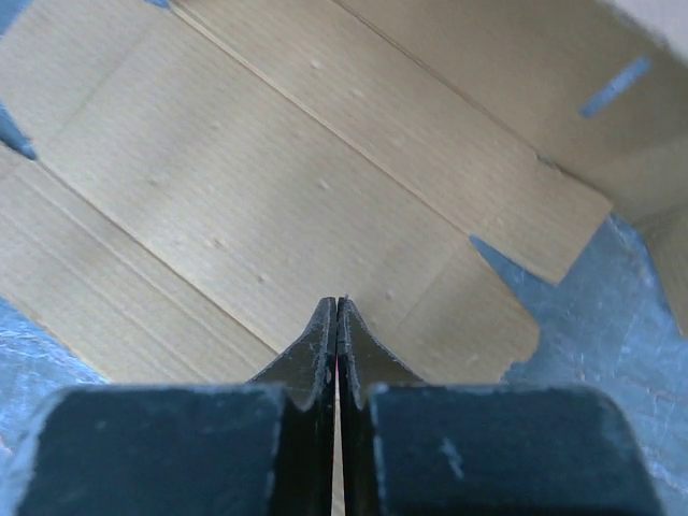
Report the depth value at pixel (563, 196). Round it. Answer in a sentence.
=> I'd estimate 19 cm.
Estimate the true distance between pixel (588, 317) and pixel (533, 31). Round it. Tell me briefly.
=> 13 cm
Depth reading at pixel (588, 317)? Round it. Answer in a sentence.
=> It's roughly 18 cm from the lens.
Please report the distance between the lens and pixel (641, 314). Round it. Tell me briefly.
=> Roughly 18 cm from the viewpoint.
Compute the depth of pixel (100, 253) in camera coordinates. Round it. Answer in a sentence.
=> I'd say 18 cm.
